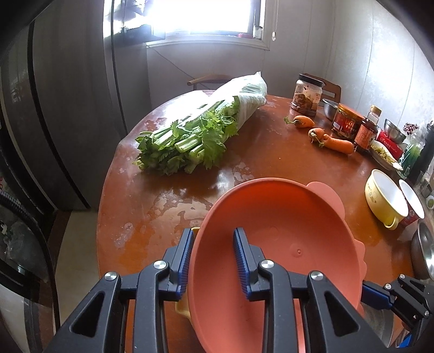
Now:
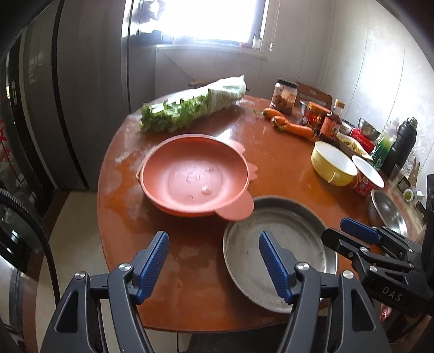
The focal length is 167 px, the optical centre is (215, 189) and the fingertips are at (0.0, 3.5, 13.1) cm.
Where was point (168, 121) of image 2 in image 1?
[184, 158]
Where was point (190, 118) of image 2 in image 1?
[219, 151]
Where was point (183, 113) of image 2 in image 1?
[208, 144]
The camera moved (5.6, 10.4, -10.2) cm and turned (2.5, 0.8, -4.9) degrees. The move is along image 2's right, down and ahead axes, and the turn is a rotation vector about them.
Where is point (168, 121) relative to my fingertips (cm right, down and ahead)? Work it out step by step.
Match in image 1: (184, 158)
Lens distortion: too large to triangulate
Depth: about 30.7 cm
Right of the camera: about -9.4 cm
Down from the camera: about -13.7 cm
From the fingertips = (right, down, depth) - fingertips = (-9.4, -13.7, 30.7) - (0.0, 3.5, 13.1) = (-9.4, -17.2, 17.6) cm
Would the fingertips close on that exact spot? no
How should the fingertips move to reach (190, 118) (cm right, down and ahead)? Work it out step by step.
Match in image 1: (219, 151)
Lens distortion: too large to triangulate
Depth: about 30.7 cm
Right of the camera: about -5.0 cm
Down from the camera: about -14.1 cm
From the fingertips = (right, down, depth) - fingertips = (-5.0, -14.1, 30.7) - (0.0, 3.5, 13.1) = (-5.0, -17.6, 17.6) cm
Would the fingertips close on that exact spot? no
